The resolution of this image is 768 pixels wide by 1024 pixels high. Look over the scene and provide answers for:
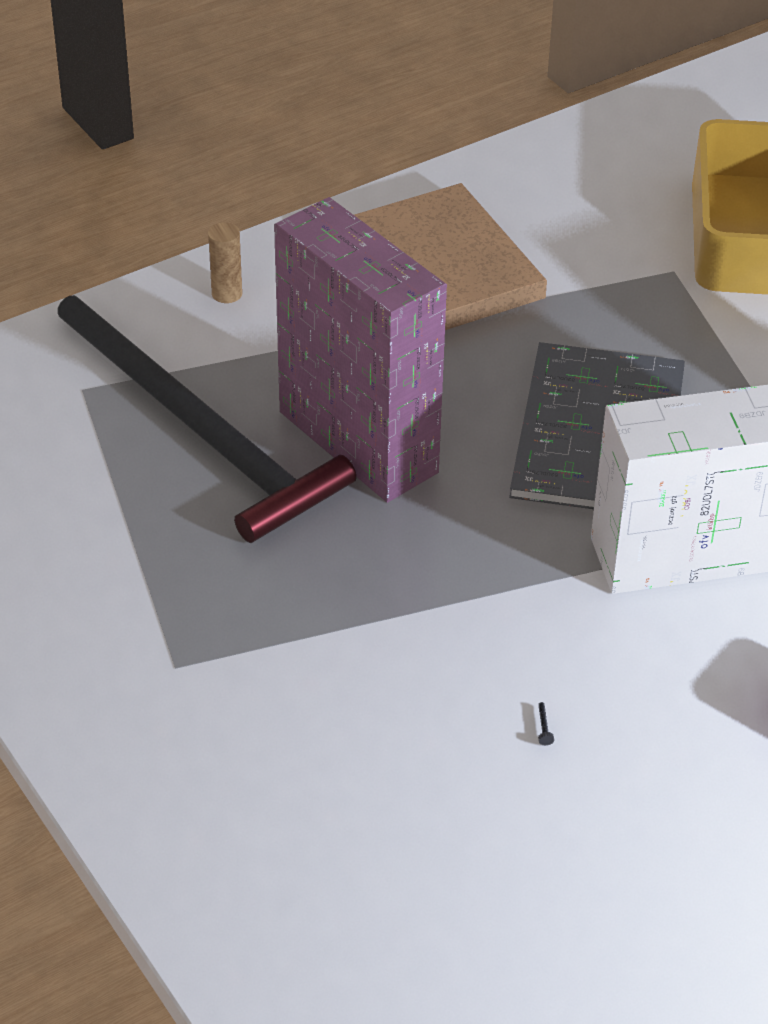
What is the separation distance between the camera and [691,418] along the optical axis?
5.462ft

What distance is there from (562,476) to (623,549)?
0.445ft

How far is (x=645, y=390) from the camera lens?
1.894 m

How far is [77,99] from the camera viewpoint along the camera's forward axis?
10.944 feet

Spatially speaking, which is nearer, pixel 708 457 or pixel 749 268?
pixel 708 457

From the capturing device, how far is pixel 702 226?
6.507 ft

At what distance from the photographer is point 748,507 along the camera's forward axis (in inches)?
66.71

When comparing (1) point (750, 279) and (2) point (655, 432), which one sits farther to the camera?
(1) point (750, 279)

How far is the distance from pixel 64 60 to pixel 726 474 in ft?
6.365

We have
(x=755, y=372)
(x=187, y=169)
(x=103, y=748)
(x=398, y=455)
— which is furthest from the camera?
(x=187, y=169)

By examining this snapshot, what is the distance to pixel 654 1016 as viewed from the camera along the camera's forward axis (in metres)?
1.461

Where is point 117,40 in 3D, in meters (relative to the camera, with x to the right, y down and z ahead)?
(-0.399, -0.706, 3.218)

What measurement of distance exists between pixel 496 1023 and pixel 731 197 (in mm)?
963

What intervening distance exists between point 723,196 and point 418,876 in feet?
2.835

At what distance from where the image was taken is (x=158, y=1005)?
226.1 centimetres

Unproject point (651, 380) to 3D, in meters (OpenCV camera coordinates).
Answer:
(0.237, -0.116, 1.903)

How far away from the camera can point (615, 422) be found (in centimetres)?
166.0

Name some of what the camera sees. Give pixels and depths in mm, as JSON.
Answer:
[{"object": "bolt", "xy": [545, 735], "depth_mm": 1618}, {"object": "cylinder", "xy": [225, 262], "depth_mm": 1956}]
